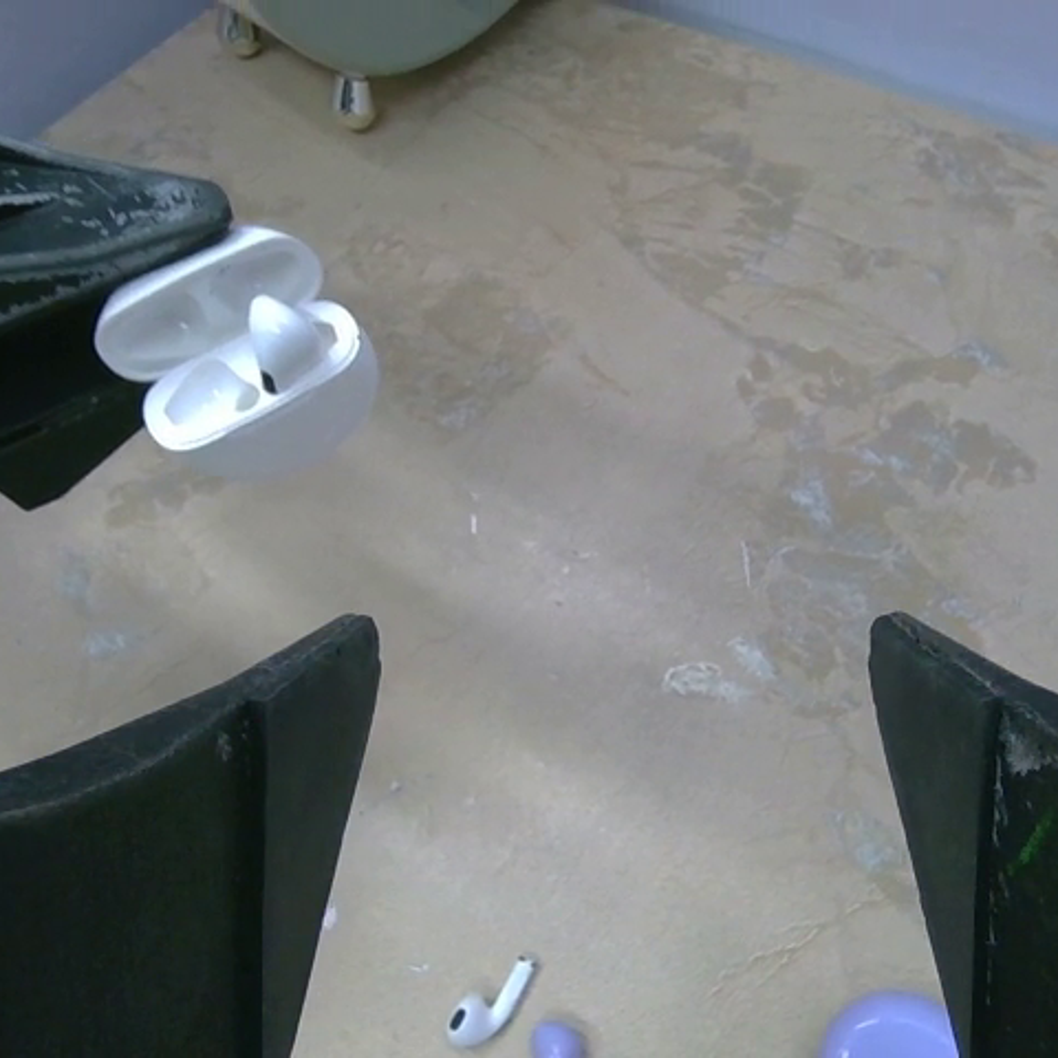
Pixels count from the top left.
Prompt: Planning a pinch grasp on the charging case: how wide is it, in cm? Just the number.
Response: 4.6

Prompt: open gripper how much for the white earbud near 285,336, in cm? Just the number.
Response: 1.3

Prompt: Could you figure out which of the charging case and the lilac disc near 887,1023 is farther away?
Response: lilac disc

